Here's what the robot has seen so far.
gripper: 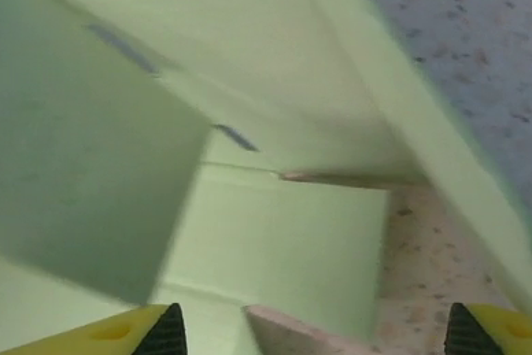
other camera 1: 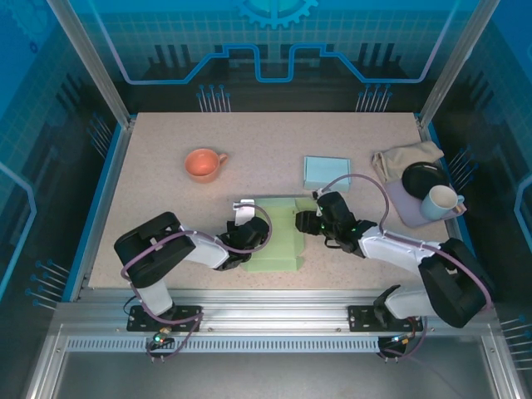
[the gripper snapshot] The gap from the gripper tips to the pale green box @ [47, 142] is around 0.054 m.
